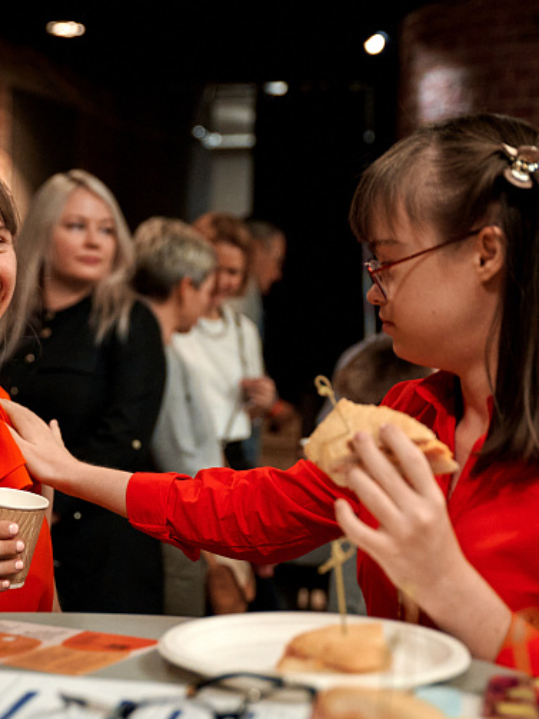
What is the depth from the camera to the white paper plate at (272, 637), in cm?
99.2
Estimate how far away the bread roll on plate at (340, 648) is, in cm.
90.8
